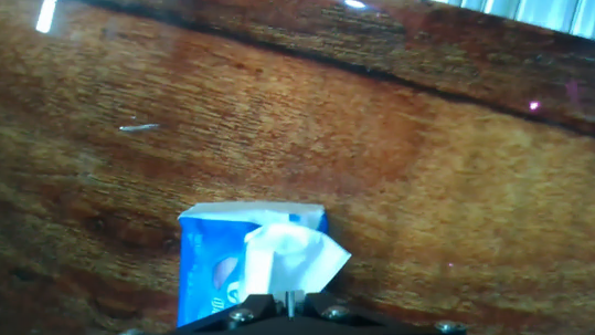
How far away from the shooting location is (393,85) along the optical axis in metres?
0.36

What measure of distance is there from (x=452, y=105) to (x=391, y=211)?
0.09m

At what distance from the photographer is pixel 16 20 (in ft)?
1.23

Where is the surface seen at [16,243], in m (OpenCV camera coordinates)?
(-0.211, 0.057, 0.376)

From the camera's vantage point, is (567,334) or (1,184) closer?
(567,334)

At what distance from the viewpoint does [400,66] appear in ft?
1.17

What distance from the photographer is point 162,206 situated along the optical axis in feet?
1.21

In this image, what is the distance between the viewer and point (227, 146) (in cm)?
36.6

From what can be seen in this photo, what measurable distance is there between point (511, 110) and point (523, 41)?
0.05 meters

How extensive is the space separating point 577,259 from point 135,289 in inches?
12.50

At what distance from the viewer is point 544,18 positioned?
1.150ft

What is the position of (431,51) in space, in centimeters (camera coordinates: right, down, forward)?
(9.5, -8.3, 35.5)

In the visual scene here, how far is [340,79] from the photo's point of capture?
14.16 inches

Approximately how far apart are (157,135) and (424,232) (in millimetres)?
207

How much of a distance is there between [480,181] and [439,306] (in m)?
0.09

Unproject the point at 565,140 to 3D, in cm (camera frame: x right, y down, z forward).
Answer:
(18.8, -1.9, 35.0)

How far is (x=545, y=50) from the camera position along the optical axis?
0.35 metres

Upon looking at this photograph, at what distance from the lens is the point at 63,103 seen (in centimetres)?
37.3

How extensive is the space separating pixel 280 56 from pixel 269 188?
9.6cm

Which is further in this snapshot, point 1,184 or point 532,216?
point 1,184
